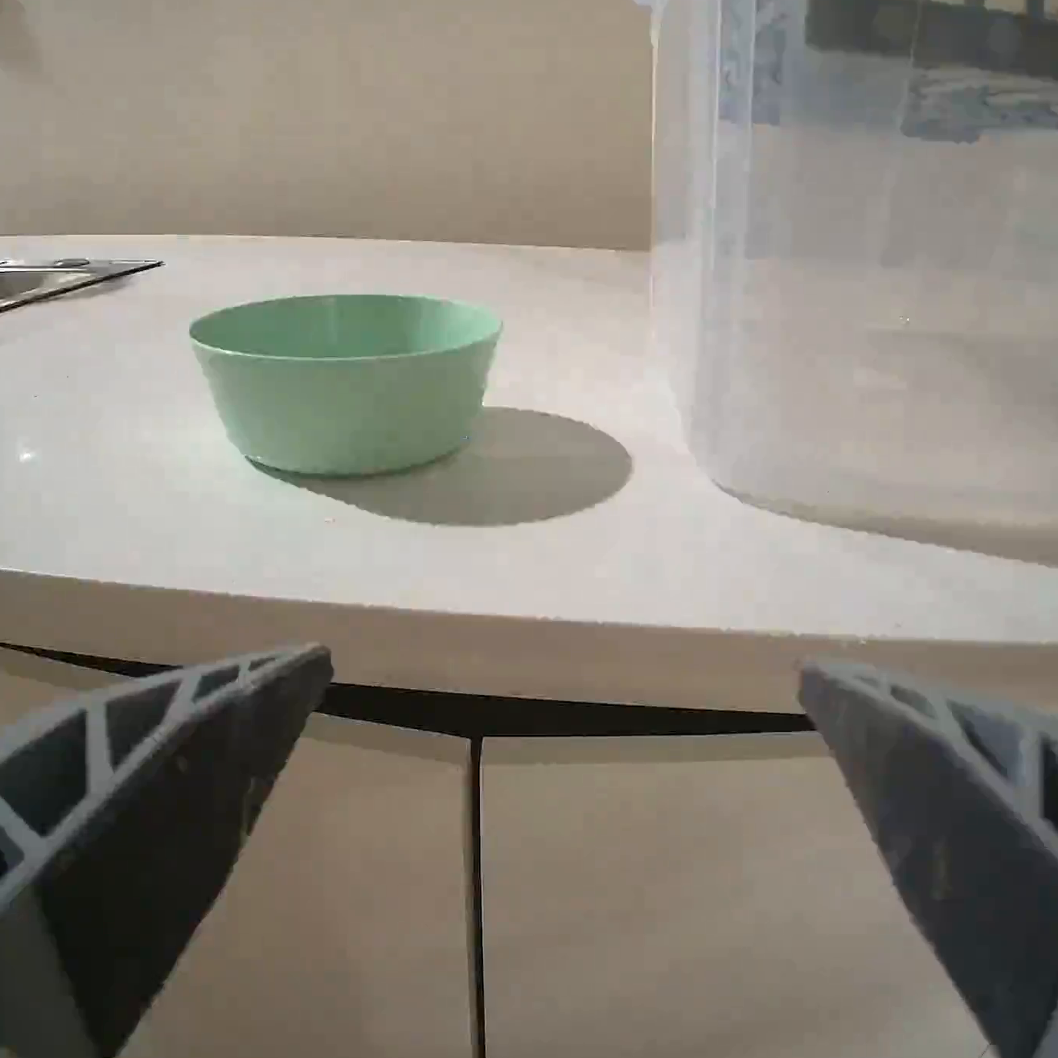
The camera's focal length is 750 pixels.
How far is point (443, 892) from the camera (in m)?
0.20
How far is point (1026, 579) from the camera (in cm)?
21.7
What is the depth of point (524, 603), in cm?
19.6
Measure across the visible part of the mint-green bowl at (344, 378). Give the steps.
Actual span ≈ 9.8 cm
Edge pixels: (209, 389), (487, 382)
Apparent span = sqrt((487 - 209)^2 + (389 - 382)^2) = 278 px
